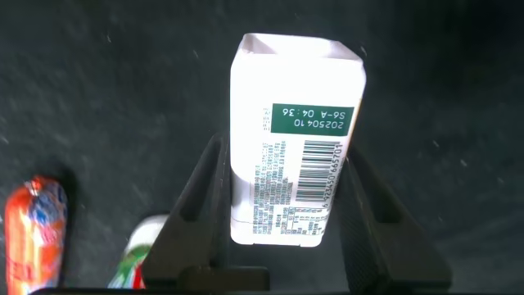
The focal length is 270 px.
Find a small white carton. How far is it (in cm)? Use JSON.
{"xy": [291, 123], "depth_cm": 9.3}
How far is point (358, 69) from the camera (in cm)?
8.6
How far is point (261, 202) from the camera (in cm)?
11.5
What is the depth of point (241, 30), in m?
0.110
